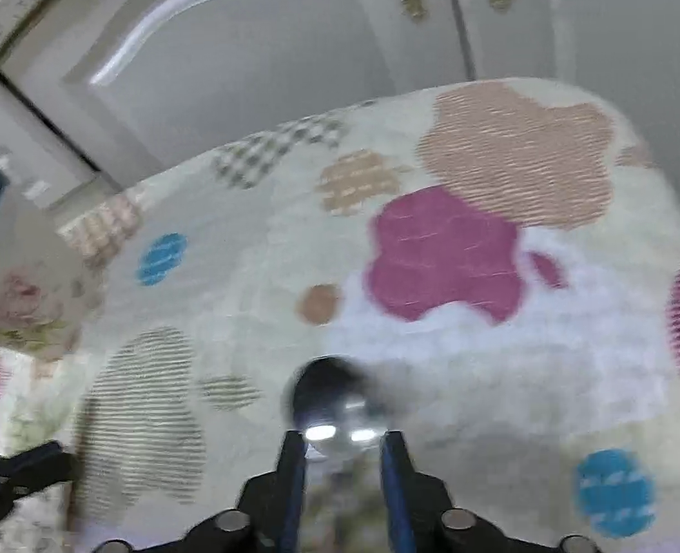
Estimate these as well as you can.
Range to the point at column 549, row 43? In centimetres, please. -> around 28.3 cm
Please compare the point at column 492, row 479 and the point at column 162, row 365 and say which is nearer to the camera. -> the point at column 492, row 479
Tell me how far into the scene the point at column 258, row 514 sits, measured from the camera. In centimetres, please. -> around 7.2 cm
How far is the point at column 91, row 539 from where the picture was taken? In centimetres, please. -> around 15.5 cm
